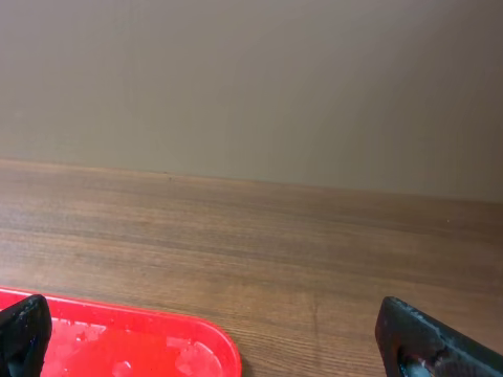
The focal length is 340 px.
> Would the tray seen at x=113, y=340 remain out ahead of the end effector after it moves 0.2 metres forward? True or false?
false
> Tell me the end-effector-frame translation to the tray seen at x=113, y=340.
Go 0.089 metres to the left, 0.175 metres down and 0.142 metres forward.
